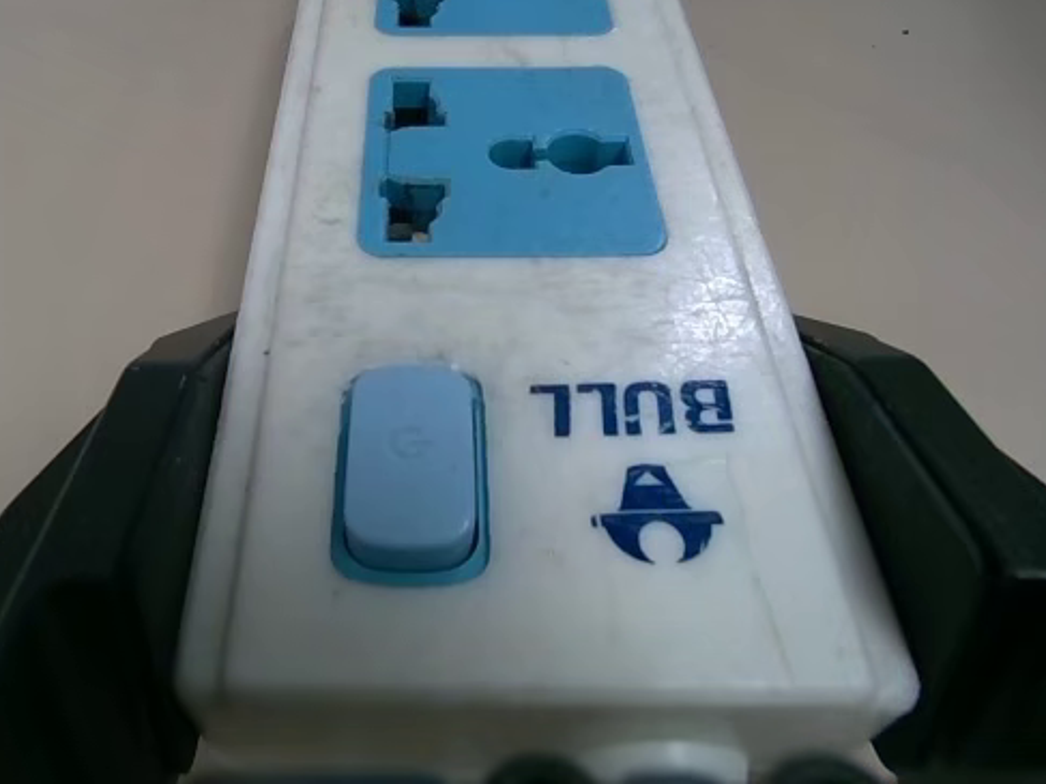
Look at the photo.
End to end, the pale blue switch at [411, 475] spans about 18 millimetres.
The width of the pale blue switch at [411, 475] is 13 millimetres.
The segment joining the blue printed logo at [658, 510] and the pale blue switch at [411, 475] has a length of 21 millimetres.
